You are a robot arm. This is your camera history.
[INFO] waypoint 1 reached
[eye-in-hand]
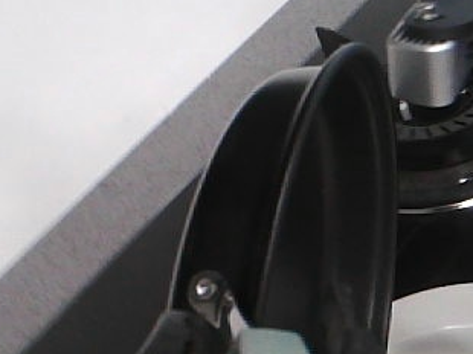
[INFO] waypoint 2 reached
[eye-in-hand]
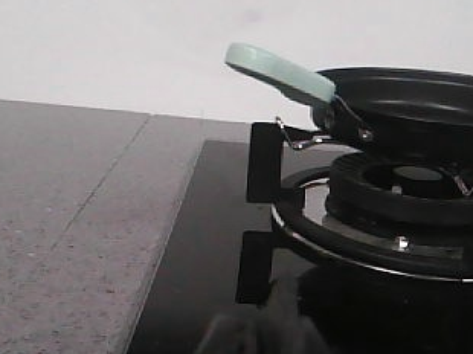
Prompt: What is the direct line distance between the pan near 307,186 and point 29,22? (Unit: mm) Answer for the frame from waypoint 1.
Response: It's about 416 millimeters.

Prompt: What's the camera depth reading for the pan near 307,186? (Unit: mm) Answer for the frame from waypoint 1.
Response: It's roughly 233 millimeters from the lens.

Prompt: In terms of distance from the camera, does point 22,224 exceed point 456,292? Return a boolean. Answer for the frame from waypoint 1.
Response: True

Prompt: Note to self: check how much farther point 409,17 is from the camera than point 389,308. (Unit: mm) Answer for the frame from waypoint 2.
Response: Point 409,17 sits 334 millimeters further back.

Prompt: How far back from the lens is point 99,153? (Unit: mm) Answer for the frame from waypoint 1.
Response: Point 99,153 sits about 655 millimeters away.

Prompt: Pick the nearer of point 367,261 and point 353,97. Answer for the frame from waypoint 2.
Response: Should be point 367,261.

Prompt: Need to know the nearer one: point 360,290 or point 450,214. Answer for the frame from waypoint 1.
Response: Closer: point 360,290

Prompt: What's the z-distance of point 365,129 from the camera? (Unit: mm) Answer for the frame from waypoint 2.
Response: Depth: 397 millimeters.

